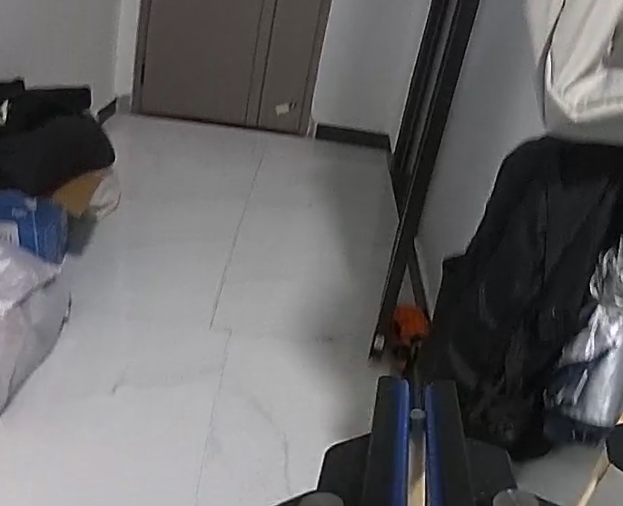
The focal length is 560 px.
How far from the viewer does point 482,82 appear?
1096 millimetres

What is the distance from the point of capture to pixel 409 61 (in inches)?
93.47

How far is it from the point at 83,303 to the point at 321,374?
2.047ft

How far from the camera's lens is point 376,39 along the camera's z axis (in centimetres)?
233.3

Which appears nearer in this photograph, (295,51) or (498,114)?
(498,114)

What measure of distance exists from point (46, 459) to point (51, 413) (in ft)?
0.378

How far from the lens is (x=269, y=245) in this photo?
1701 millimetres

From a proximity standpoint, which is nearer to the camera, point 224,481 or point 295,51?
point 224,481

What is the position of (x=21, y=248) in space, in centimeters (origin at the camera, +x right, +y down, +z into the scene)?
(-70.1, -1.3, 121.5)

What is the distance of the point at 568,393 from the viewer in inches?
20.29

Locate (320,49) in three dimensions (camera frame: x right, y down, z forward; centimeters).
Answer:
(1.7, -89.8, 237.4)

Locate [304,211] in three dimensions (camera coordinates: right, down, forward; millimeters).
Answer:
(-25, -143, 1937)

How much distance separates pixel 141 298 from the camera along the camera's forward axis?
54.96 inches

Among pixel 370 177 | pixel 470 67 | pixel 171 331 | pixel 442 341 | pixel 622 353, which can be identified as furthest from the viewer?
pixel 370 177

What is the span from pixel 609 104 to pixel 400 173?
71.58 inches

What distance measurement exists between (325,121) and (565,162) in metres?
2.104

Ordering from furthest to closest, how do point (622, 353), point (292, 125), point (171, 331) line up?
1. point (292, 125)
2. point (171, 331)
3. point (622, 353)

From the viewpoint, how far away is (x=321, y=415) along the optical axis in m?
1.144

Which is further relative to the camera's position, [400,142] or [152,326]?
[400,142]

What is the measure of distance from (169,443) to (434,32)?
175.9cm

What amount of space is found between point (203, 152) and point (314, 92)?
23.56 inches

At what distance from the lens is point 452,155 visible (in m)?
1.270

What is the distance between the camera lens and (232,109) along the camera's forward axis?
8.351ft
